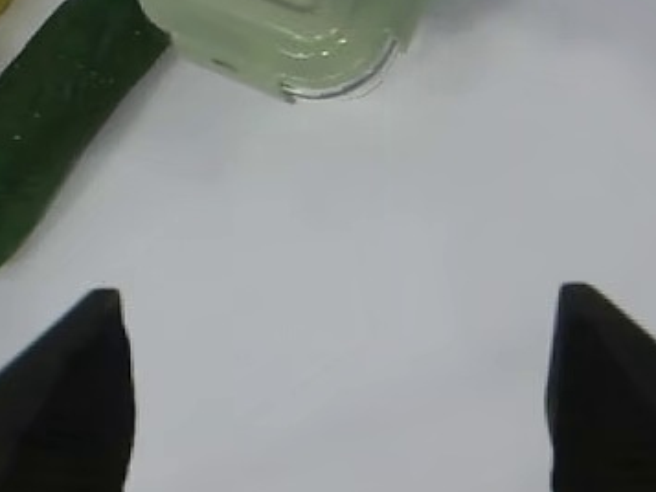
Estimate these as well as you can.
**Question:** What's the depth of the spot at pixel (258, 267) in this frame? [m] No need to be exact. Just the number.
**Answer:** 0.35

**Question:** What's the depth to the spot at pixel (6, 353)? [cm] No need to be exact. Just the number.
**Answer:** 38

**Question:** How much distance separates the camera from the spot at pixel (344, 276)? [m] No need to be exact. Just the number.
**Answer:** 0.34

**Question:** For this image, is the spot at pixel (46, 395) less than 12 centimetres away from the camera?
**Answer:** yep

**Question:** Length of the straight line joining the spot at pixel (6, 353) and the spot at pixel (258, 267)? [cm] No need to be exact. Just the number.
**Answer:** 11

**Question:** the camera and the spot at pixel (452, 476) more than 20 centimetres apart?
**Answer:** yep

